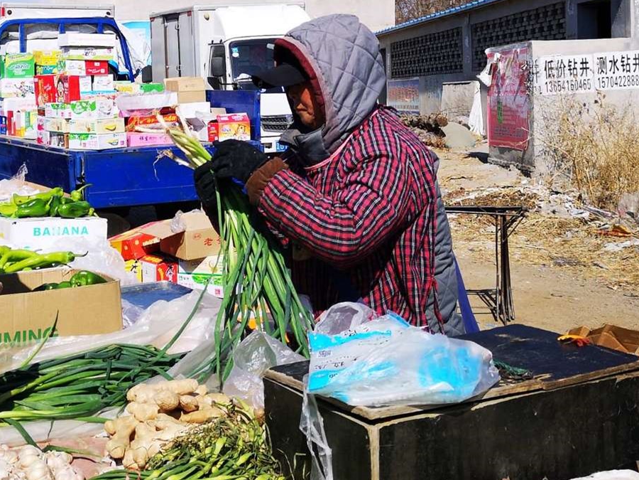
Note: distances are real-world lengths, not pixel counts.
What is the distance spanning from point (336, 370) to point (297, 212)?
2.55 ft

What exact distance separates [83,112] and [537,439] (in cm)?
558

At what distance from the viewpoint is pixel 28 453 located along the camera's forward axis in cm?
265

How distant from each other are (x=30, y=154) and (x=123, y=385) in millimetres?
5448

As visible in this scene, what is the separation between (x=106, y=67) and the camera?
24.0 feet

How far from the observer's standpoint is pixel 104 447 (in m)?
2.89

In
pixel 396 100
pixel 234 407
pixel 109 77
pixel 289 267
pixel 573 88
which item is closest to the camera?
pixel 234 407

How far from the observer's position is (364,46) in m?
3.13

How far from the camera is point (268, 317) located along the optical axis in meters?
3.36

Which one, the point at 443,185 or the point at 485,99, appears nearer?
the point at 443,185

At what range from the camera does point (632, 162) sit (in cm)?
1236

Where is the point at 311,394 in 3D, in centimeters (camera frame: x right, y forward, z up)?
(-2, 237, -37)

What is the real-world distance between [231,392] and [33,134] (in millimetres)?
5876

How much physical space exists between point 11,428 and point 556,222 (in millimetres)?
9999

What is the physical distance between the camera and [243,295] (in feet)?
10.8

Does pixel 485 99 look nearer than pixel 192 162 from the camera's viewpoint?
No

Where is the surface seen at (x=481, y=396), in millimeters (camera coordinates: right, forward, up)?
(376, 2344, -365)

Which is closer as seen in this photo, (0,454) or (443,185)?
(0,454)

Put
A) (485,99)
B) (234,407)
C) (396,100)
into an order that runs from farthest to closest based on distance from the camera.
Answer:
(396,100), (485,99), (234,407)

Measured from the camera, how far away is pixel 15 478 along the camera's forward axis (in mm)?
2508

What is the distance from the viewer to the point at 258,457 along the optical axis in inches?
104

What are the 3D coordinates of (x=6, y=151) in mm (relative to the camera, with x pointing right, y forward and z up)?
(-2935, 9015, 837)

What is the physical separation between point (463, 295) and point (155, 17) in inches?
777
